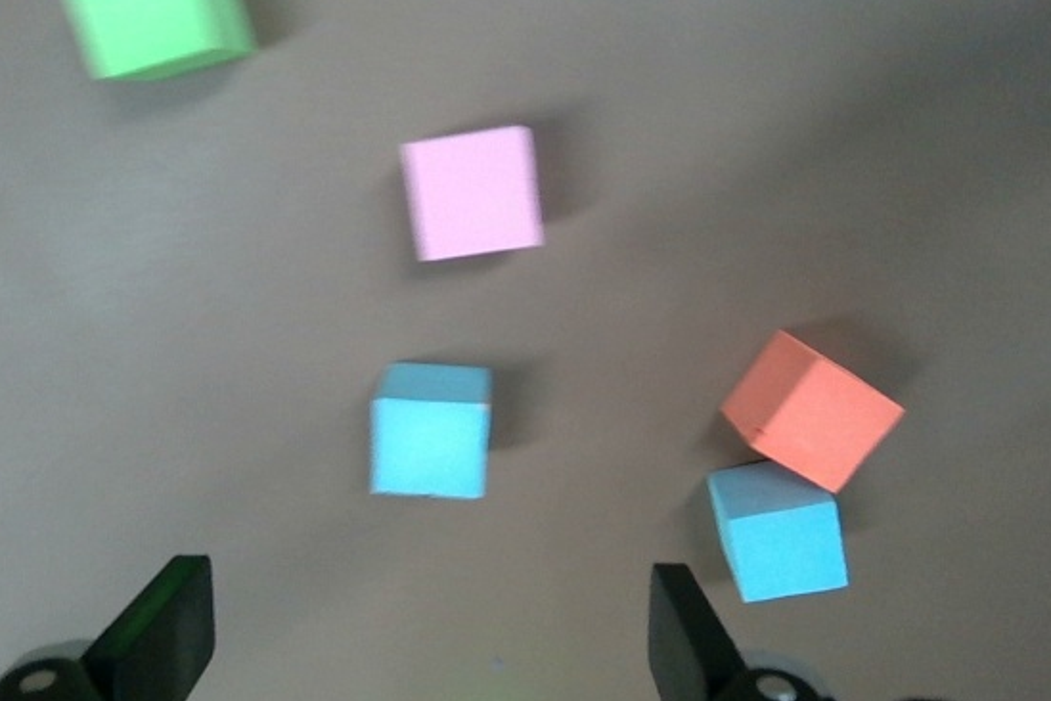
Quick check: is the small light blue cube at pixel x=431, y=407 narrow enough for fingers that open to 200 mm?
Yep.
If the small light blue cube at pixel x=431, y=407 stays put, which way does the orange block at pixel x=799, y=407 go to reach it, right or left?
left
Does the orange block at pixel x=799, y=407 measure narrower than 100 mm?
Yep.
